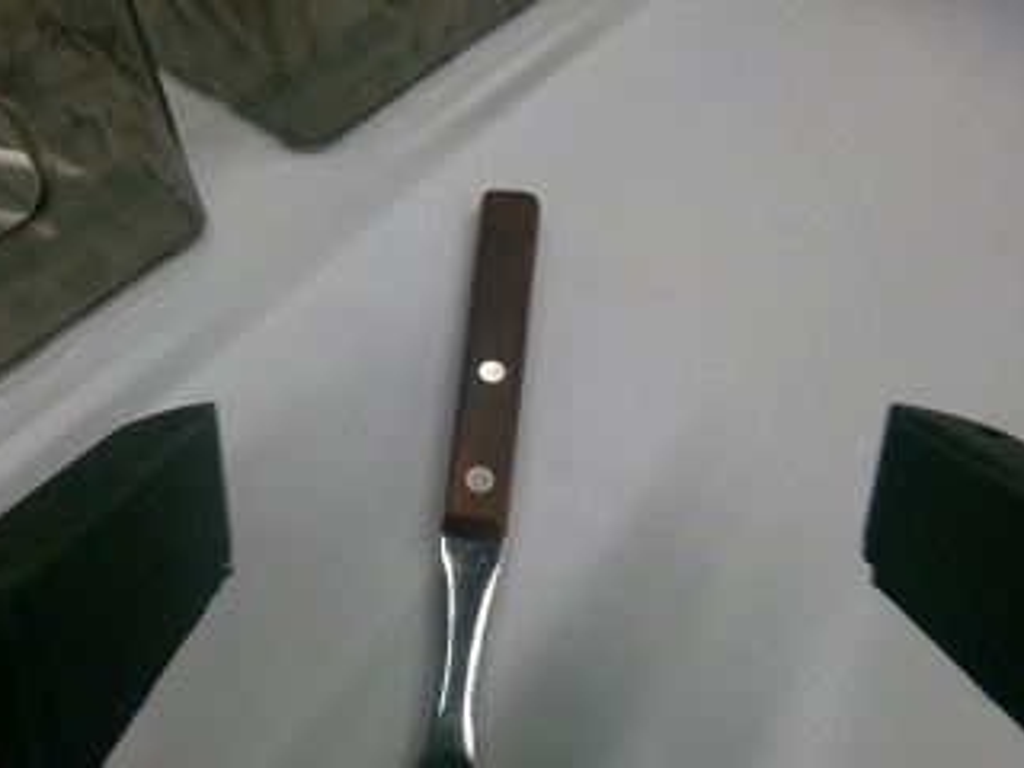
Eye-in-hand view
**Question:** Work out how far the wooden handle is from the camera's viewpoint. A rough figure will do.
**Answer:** 18 centimetres

